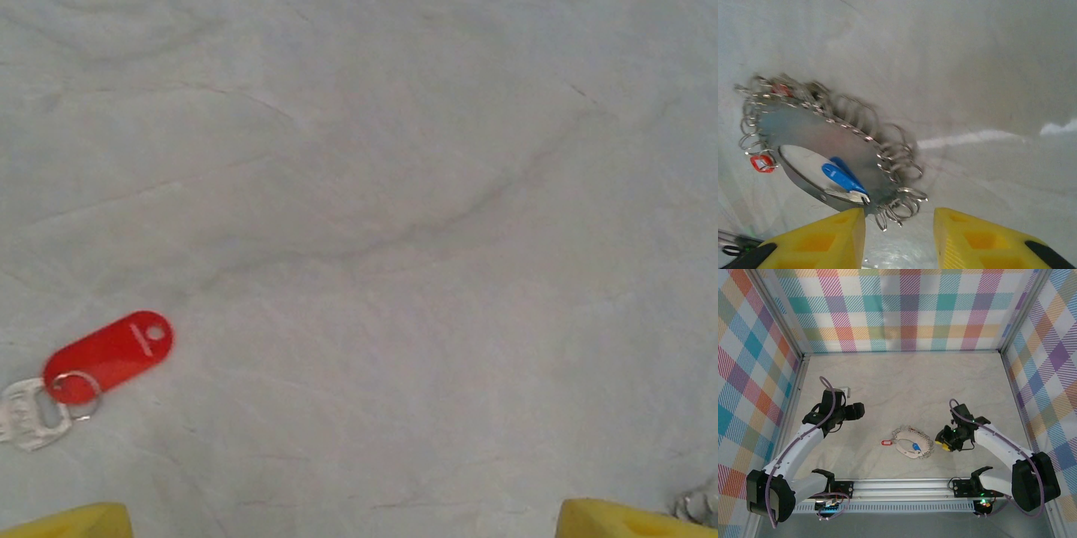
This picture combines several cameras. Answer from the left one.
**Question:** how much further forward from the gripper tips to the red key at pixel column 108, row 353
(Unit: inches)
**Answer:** Roughly 4.8in.

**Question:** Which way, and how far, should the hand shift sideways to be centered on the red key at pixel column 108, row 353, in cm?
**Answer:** Around 8.6cm to the left.

